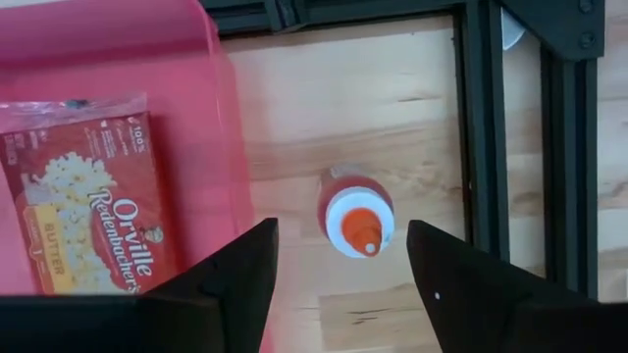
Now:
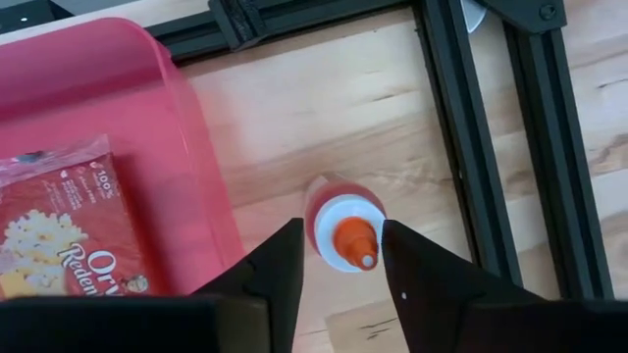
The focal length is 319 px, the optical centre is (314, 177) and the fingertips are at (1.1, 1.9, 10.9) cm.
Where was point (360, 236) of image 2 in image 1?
[366, 226]
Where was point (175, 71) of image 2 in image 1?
[219, 44]
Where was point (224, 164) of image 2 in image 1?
[248, 138]
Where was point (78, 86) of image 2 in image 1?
[129, 46]
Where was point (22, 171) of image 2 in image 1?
[67, 115]
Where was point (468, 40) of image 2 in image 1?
[502, 56]
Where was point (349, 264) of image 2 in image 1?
[354, 249]
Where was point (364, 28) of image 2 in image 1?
[403, 30]
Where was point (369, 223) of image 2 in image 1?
[376, 215]
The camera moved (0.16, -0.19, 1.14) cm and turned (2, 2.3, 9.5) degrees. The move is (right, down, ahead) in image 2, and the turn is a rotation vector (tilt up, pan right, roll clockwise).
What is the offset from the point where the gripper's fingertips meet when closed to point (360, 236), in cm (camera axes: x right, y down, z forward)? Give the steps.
In image 1: (366, 226)
Lens distortion: small
Corrected for the turn = (366, 226) rotated by (-2, -2.3, -9.5) degrees = (362, 229)
Shift in y = 229 - 236 = -7 px, too small to triangulate
Depth by eye ≈ 10.5 cm
Right of the camera = (x - centre x) · depth / focal length = (360 - 314) · 10.5 / 319 = 1.5 cm
Down from the camera = (y - centre y) · depth / focal length = (236 - 177) · 10.5 / 319 = 1.9 cm
From the fingertips = (right, down, depth) - fingertips = (1.5, 1.9, 10.5) - (1.1, 1.9, 10.9) = (0.4, 0.0, -0.4) cm
Would the fingertips close on that exact spot? yes
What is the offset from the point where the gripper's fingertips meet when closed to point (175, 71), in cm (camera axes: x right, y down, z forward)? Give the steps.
In image 1: (219, 44)
Lens distortion: small
Corrected for the turn = (219, 44) rotated by (-2, -2.3, -9.5) degrees = (186, 74)
Shift in x = 186 - 175 = 11 px
Pixels from centre = 186 - 314 = -128 px
Depth = (focal length · move right - pixels from centre · move ahead) / shift = (319 · 0.16 - (-128) · 1.14) / 11 = (51.04 - (-145.92)) / 11 = 196.96 / 11 = 17.9 cm
Right of the camera = (x - centre x) · depth / focal length = (175 - 314) · 17.9 / 319 = -7.8 cm
Down from the camera = (y - centre y) · depth / focal length = (71 - 177) · 17.9 / 319 = -5.9 cm
From the fingertips = (right, down, depth) - fingertips = (-7.8, -5.9, 17.9) - (1.1, 1.9, 10.9) = (-8.9, -7.8, 7.0) cm
Would the fingertips close on that exact spot? no
